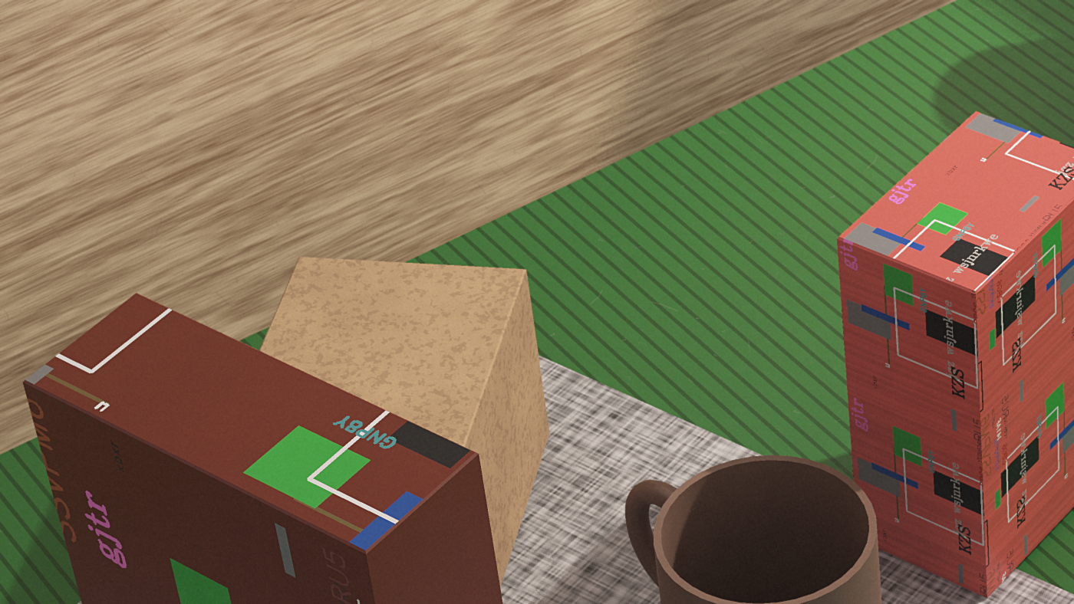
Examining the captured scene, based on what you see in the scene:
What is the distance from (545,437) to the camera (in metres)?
1.53

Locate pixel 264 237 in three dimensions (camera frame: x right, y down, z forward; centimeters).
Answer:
(-14.9, -3.5, 189.9)

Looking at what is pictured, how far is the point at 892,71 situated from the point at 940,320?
39.4cm

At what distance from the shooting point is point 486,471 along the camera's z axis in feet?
4.70

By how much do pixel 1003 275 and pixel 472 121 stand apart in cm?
64.2

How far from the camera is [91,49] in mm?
1772

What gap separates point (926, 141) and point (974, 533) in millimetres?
317

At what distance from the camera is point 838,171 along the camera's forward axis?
166.7cm

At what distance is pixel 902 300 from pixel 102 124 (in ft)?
1.91

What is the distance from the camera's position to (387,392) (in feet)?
4.68

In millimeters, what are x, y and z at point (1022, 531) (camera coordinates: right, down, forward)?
(200, 95, 1435)

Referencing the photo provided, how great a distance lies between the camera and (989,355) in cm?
135.5

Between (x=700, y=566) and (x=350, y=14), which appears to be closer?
(x=700, y=566)

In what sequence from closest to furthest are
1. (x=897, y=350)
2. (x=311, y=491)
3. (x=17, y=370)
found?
(x=311, y=491) < (x=897, y=350) < (x=17, y=370)

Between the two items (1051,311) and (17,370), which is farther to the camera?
(17,370)

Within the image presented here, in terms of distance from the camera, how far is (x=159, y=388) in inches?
49.22

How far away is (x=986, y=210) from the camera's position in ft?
4.48
